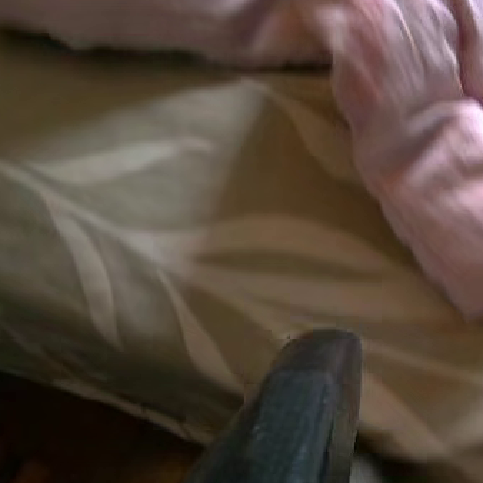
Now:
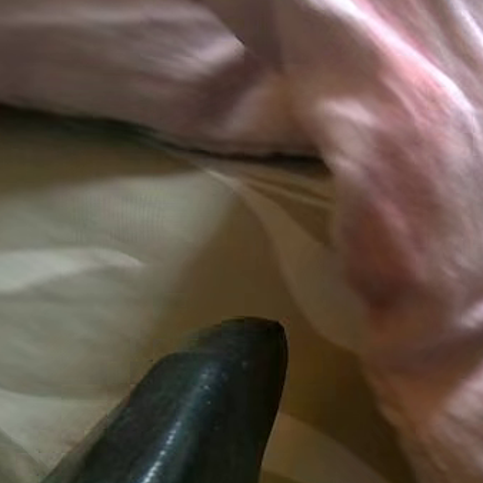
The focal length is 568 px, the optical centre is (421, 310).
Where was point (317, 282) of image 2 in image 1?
[326, 142]
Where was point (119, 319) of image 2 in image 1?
[205, 180]
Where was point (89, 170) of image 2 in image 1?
[166, 89]
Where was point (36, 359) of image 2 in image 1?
[159, 210]
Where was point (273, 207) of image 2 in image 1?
[291, 99]
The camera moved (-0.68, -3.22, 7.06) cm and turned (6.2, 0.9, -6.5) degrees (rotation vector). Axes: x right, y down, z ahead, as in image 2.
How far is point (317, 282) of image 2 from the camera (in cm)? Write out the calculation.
Match in image 1: (326, 142)
Lens distortion: small
Corrected for the turn = (326, 142) rotated by (-6.2, -0.9, 6.5) degrees = (335, 197)
Shift in y = 197 - 282 = -85 px
Pixels from centre = 197 - 310 = -113 px
Depth = (focal length * move down - pixels from centre * move ahead) / shift = (568 * (-3.22) - (-113) * 7.06) / (-85) = (-1828.96 - (-797.78)) / (-85) = -1031.18 / (-85) = 12.1 cm
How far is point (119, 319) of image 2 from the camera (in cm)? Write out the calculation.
Match in image 1: (205, 180)
Lens distortion: small
Corrected for the turn = (205, 180) rotated by (-6.2, -0.9, 6.5) degrees = (212, 219)
Shift in y = 219 - 319 = -100 px
Pixels from centre = 219 - 310 = -91 px
Depth = (focal length * move down - pixels from centre * move ahead) / shift = (568 * (-3.22) - (-91) * 7.06) / (-100) = (-1828.96 - (-642.46)) / (-100) = -1186.5 / (-100) = 11.9 cm
